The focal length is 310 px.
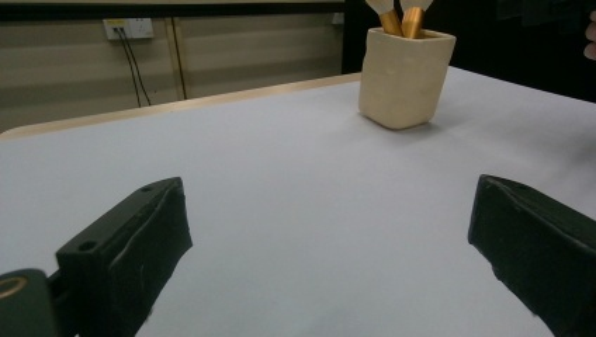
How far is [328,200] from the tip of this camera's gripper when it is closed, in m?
0.150

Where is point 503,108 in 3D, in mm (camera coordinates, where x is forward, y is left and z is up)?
(459, -312, 92)

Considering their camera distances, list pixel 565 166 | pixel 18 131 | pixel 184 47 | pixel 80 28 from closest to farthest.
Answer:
1. pixel 565 166
2. pixel 18 131
3. pixel 80 28
4. pixel 184 47

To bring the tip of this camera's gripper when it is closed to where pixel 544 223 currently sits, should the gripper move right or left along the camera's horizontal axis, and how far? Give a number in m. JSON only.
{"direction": "right", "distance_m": 0.046}

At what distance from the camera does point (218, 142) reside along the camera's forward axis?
1.112 feet

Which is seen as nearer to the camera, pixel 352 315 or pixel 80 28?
pixel 352 315

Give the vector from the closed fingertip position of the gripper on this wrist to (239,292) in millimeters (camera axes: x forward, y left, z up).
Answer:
(69, 45, -67)

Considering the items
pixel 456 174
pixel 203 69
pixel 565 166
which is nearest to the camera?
pixel 456 174

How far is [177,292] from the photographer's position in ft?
0.596

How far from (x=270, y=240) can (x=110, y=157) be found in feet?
0.652

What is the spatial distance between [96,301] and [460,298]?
195mm

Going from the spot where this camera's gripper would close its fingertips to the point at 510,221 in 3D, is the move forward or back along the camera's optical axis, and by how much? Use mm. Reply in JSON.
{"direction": "back", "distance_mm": 35}

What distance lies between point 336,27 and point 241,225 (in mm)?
1798

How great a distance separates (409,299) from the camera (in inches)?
7.19

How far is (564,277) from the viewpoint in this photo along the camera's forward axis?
0.065m

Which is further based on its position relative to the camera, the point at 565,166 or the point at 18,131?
the point at 18,131

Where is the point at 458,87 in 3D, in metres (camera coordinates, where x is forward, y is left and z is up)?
(0.540, -0.285, 0.145)

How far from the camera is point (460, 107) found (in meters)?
0.461

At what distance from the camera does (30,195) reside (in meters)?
0.250

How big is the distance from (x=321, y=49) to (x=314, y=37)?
9.5 centimetres

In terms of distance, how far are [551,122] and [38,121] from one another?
5.179 feet

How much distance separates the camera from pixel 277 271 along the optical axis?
19.7cm

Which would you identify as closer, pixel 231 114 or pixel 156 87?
pixel 231 114

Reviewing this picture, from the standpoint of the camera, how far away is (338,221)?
0.239 metres

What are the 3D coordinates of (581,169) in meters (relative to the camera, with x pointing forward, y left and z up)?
(0.319, -0.297, 0.000)

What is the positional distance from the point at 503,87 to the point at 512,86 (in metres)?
0.028

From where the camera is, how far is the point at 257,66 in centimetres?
162.8
